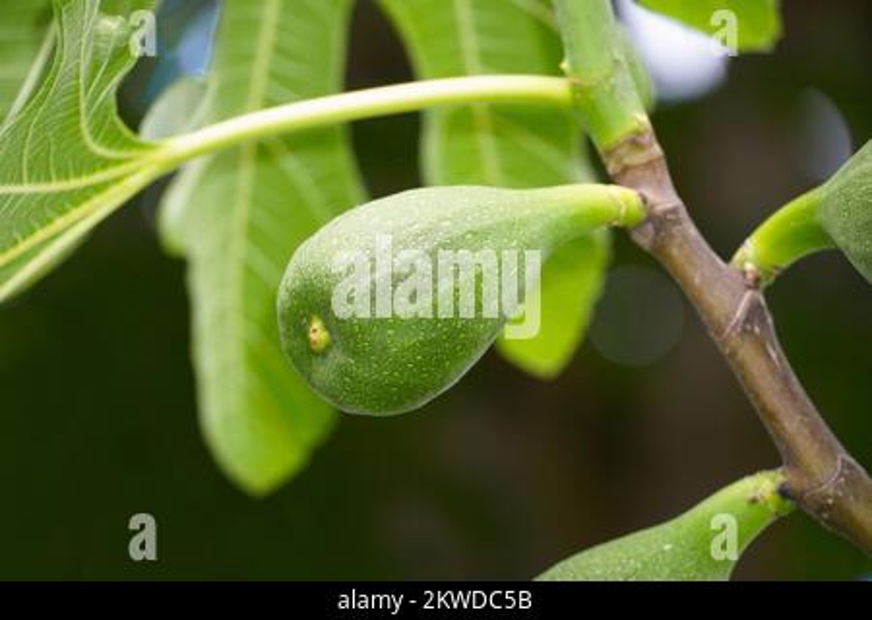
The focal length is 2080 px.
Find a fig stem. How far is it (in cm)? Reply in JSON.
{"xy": [365, 111], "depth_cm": 37.0}
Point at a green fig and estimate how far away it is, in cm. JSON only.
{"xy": [425, 285], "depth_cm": 33.2}
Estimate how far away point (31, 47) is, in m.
0.43
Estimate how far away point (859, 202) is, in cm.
33.4
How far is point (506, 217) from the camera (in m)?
0.34
